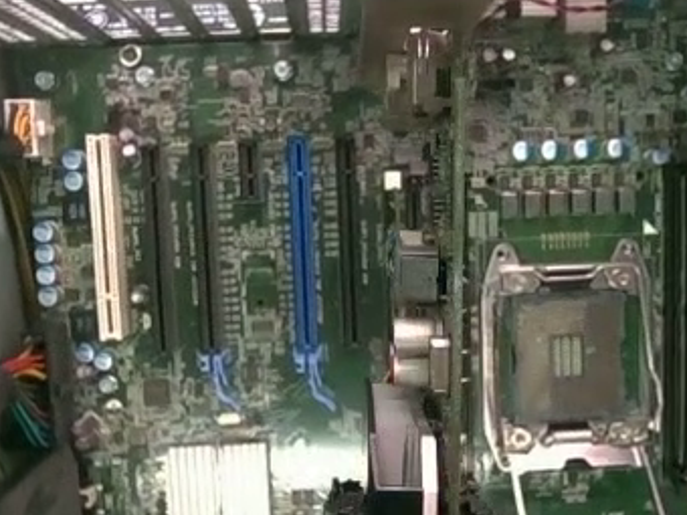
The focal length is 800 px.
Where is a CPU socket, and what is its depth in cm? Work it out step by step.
Pixel: (568, 360)
Edge pixels: (565, 265), (571, 459)
Apparent size = sqrt((571 - 565)**2 + (459 - 265)**2) = 194 px
Real size ~ 8.6 cm
Depth = focal length * real size / apparent size = 800 * 8.6 / 194 = 35.5 cm
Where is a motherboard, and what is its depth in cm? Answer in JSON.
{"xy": [245, 231], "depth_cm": 34.6}
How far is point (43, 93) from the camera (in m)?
0.337
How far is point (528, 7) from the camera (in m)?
0.314
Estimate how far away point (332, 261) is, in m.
0.348
